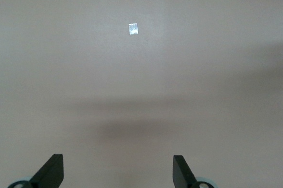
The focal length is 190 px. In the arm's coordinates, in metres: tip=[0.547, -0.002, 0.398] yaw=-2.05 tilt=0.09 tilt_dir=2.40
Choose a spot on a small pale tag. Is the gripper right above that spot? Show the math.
Small pale tag: pixel (133, 29)
Where the gripper would land: (130, 86)
Error right in the picture ≈ 0.011 m
Error up in the picture ≈ 0.165 m
Picture right, in the arm's axes = (cos(yaw), sin(yaw)) = (cos(-2.05), sin(-2.05)) = (-0.461, -0.887)
Picture up, in the arm's axes = (-sin(yaw), cos(yaw)) = (0.887, -0.461)
Move = error right · picture right + error up · picture up = 0.011 · (-0.461, -0.887) + 0.165 · (0.887, -0.461) = (0.141, -0.086) m
New position = tip + move = (0.547, -0.002) + (0.141, -0.086) = (0.688, -0.088) m
Distance to move = √(0.141² + (-0.086)²) = 0.165 m
Lined up (within 0.02 m)? 0.165 ≥ 0.02, so no
